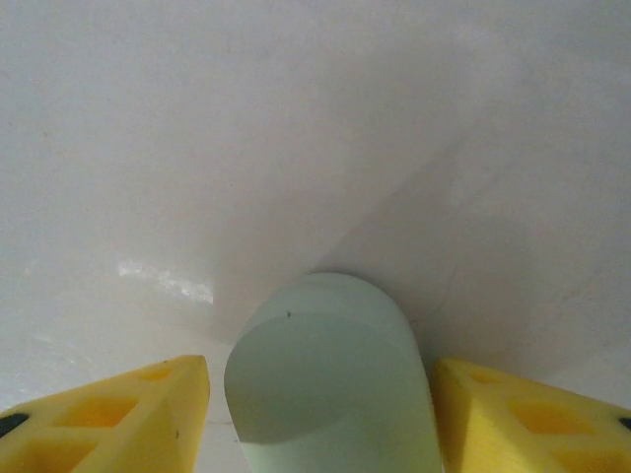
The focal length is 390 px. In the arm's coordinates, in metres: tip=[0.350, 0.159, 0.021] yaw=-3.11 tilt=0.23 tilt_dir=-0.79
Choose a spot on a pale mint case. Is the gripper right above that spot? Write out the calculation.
Pale mint case: at (315, 345)
Where the gripper would land: (319, 374)
Error right in the image ~ 0.002 m
Error up in the image ~ 0.018 m
Image right, in the arm's axes = (cos(yaw), sin(yaw)) = (cos(-3.11), sin(-3.11)) = (-1.000, -0.032)
Image up, in the arm's axes = (-sin(yaw), cos(yaw)) = (0.032, -1.000)
Move = error right * image right + error up * image up = 0.002 * (-1.000, -0.032) + 0.018 * (0.032, -1.000) = (-0.001, -0.018) m
Target = tip + move = (0.350, 0.159) + (-0.001, -0.018) = (0.349, 0.141) m
Length of the move = sqrt((-0.001)**2 + (-0.018)**2) = 0.018 m
Lined up (within 0.02 m)? 0.018 < 0.02, so yes
